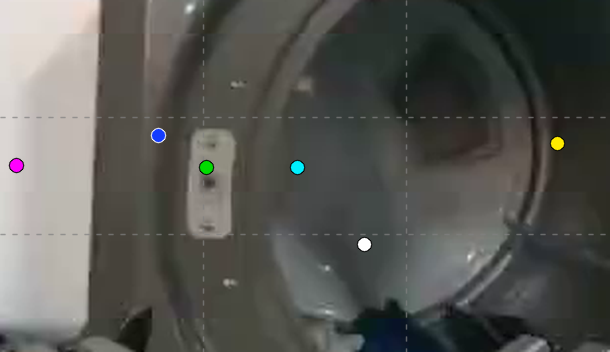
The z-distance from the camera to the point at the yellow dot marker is 0.111 meters.
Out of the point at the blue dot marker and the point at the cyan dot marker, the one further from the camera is the point at the cyan dot marker.
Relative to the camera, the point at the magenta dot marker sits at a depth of 0.120 meters.
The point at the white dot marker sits 0.116 meters from the camera.
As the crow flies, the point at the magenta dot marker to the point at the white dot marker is 0.066 meters.
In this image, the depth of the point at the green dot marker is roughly 0.049 meters.
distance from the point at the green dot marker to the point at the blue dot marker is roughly 0.004 meters
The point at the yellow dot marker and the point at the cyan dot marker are 0.043 meters apart.
